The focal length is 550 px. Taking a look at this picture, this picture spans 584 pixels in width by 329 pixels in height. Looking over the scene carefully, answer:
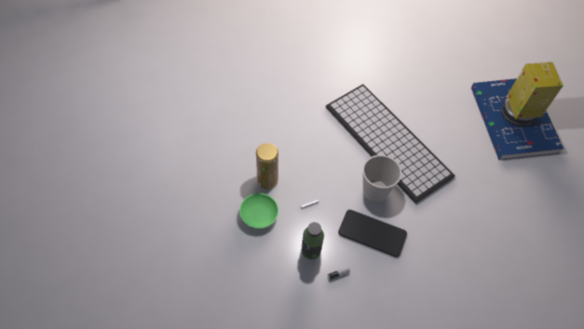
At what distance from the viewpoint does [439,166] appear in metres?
1.408

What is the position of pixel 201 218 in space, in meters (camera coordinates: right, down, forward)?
(-0.219, 0.131, 1.330)

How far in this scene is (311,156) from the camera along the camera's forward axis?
143.3 centimetres

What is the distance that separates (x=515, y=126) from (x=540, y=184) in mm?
165

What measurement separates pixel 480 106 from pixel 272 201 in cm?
62.6

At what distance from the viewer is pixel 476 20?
170.3 centimetres

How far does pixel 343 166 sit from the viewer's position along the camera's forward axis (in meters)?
1.420

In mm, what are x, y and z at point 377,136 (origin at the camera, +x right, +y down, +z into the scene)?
(221, -71, 1454)

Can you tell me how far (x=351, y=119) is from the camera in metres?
1.476

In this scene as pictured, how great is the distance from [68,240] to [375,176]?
0.760 meters

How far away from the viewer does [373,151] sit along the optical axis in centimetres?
142.9

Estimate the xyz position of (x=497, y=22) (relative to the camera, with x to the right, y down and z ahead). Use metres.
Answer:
(0.608, -0.418, 1.698)

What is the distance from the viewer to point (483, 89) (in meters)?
1.536

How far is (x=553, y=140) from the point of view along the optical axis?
1.454 meters

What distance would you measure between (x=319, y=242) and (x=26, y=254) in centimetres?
68.8

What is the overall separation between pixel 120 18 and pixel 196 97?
39.6 centimetres

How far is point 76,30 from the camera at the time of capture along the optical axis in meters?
1.644
